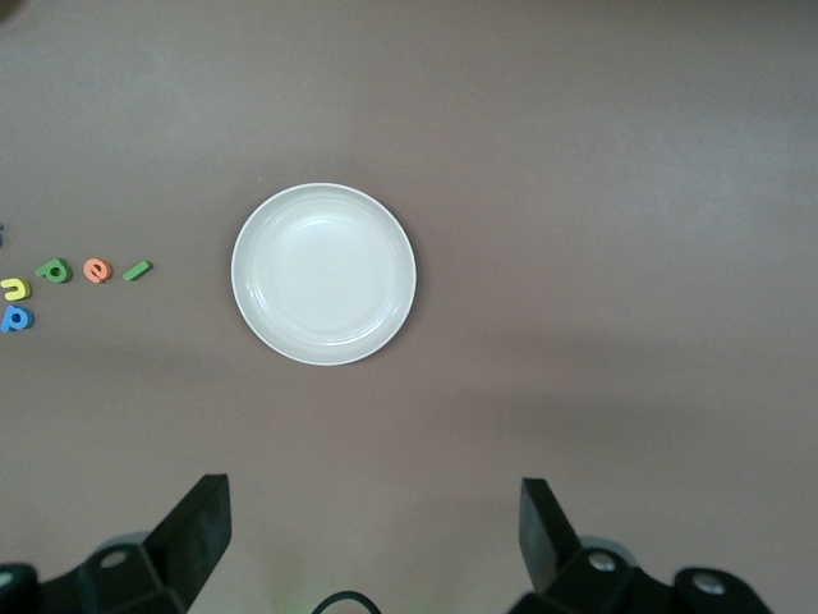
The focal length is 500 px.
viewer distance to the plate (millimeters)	554
